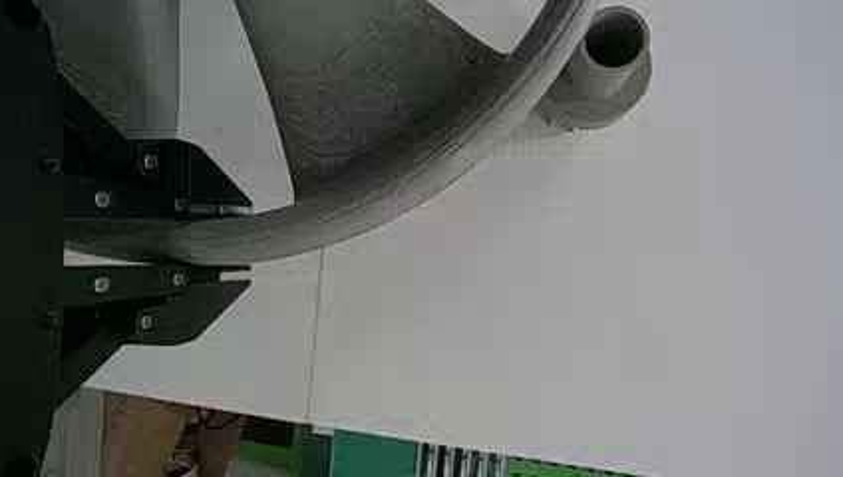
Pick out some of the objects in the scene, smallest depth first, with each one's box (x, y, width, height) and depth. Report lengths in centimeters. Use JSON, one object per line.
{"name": "gray cylindrical tube", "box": [563, 6, 87, 93], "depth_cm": 25.7}
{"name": "brown cardboard box", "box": [101, 394, 146, 83], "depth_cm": 75.0}

